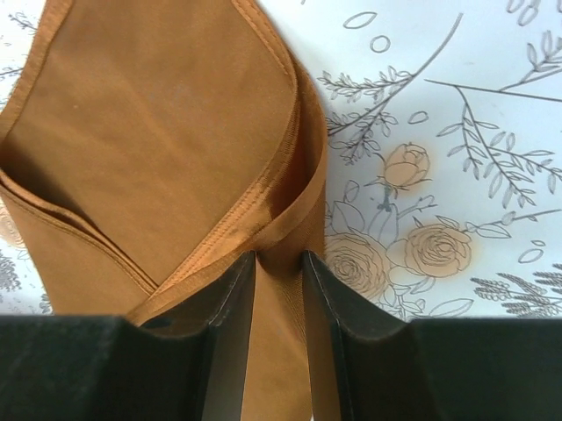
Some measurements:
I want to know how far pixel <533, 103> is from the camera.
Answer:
Approx. 0.115 metres
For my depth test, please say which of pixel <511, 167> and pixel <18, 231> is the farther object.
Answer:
Pixel <18, 231>
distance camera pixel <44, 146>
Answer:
Approx. 0.207 metres
